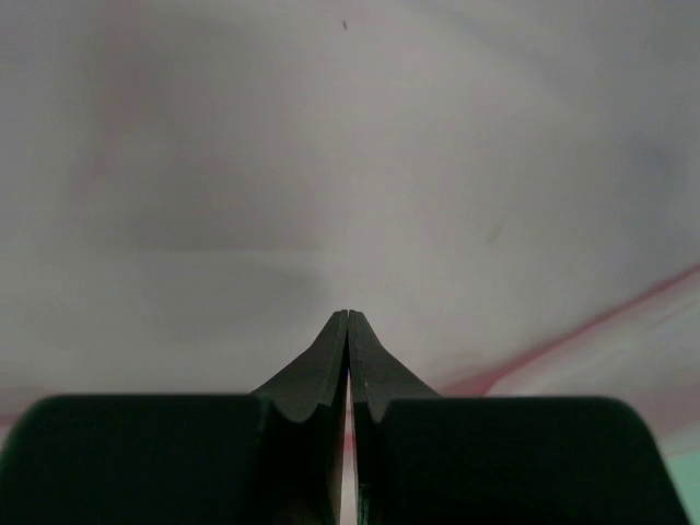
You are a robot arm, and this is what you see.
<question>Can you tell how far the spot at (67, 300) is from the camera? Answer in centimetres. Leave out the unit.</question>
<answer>15.6</answer>
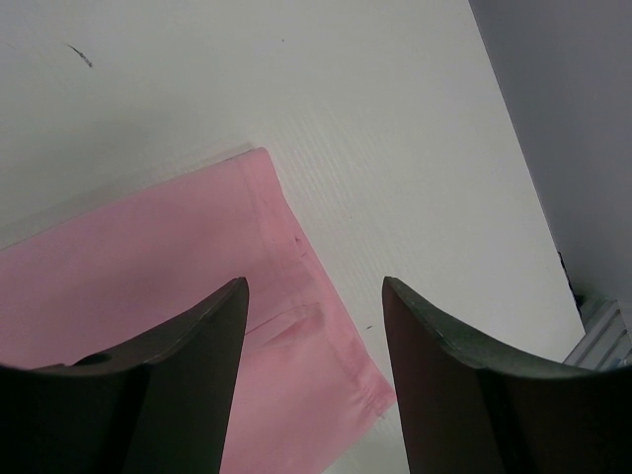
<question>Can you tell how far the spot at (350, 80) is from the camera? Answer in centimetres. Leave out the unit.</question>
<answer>27.0</answer>
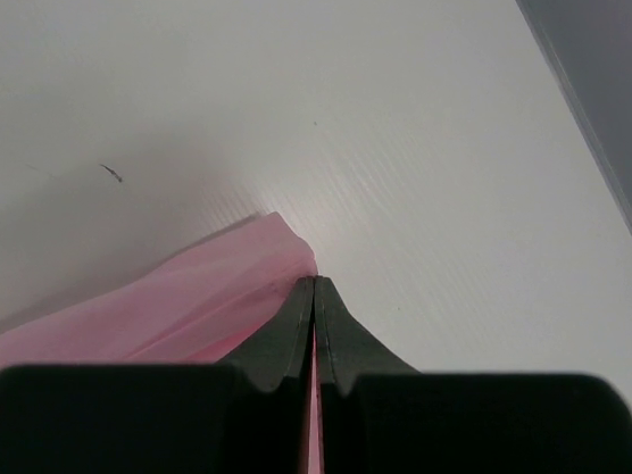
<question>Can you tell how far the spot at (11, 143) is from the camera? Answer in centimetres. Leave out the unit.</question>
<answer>21.8</answer>
